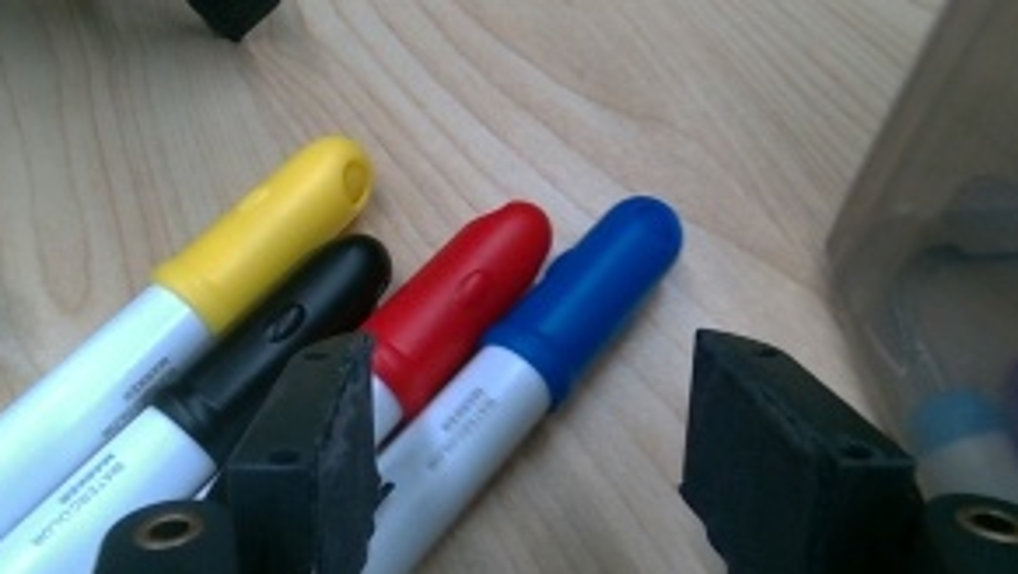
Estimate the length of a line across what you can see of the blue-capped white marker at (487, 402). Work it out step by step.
True size ≈ 1.5 cm
Opposite edges: (454, 374), (526, 436)
Size in pixels = √((526 − 454)² + (436 − 374)²) = 95 px
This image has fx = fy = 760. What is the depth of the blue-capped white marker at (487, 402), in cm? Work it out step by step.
Distance = focal length × true size / size in pixels = 760 × 1.5 / 95 = 12.0 cm
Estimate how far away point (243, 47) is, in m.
0.179
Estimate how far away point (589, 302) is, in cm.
12.7
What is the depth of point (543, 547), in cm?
11.9
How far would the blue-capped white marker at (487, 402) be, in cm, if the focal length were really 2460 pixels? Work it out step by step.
Distance = focal length × true size / size in pixels = 2460 × 1.5 / 95 = 38.8 cm
